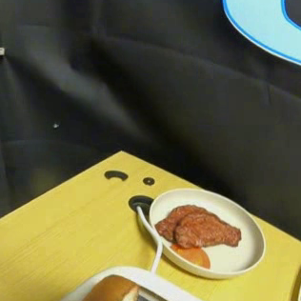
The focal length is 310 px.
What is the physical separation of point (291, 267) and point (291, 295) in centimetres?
7.7

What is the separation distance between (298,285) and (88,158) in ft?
2.003

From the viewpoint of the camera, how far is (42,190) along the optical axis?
0.812 metres

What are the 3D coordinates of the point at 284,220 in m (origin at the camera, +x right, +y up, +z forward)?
(0.300, -0.153, 0.628)

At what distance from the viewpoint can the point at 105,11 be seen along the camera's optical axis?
2.121 feet

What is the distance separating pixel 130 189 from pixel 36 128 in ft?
1.166

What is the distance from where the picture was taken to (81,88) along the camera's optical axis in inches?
29.21

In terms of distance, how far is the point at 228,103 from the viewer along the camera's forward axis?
2.021 feet

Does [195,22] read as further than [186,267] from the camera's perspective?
Yes

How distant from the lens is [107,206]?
54.6 centimetres

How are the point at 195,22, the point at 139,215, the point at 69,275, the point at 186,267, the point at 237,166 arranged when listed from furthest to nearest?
1. the point at 237,166
2. the point at 195,22
3. the point at 139,215
4. the point at 186,267
5. the point at 69,275

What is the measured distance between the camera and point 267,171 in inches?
24.41

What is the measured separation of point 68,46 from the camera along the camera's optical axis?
70.7 centimetres

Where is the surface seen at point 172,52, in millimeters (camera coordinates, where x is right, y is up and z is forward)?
(56, 234, 626)

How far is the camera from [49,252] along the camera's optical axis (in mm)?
406

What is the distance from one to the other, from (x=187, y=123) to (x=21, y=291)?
499mm

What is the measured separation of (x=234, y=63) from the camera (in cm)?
57.9

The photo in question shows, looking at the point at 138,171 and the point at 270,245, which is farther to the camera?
the point at 138,171

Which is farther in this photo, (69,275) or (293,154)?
(293,154)

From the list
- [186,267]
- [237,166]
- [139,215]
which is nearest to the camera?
[186,267]

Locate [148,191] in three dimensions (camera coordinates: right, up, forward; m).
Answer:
(-0.004, -0.094, 0.620)

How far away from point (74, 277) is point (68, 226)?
0.388 feet

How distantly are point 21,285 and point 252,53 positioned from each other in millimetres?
592
